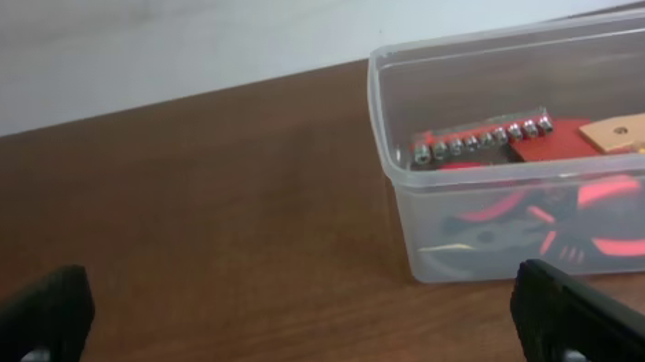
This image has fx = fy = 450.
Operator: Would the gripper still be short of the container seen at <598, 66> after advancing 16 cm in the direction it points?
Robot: yes
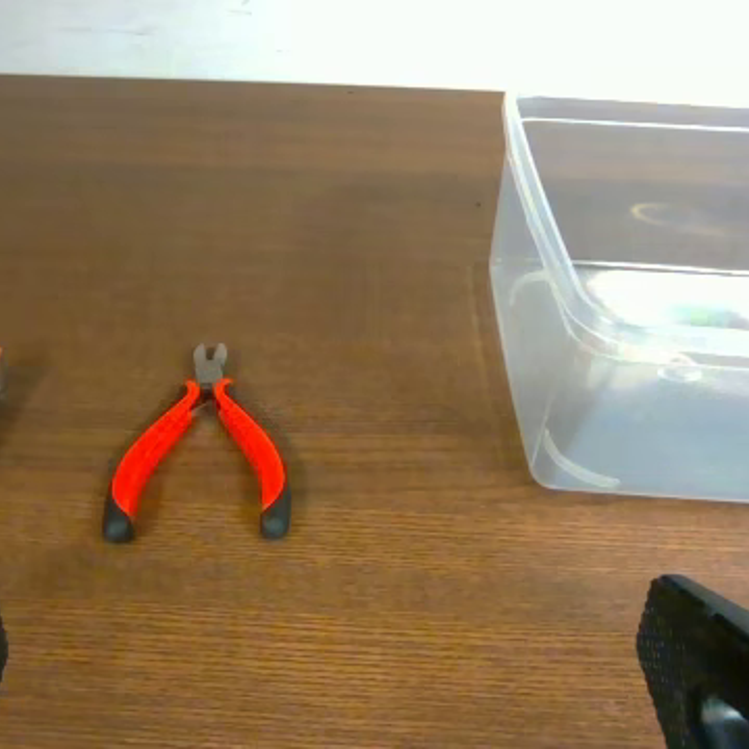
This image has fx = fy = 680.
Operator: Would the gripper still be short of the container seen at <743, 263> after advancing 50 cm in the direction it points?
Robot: no
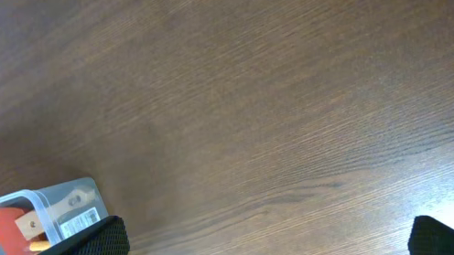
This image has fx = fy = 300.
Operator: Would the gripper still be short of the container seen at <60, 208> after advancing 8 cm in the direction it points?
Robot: yes
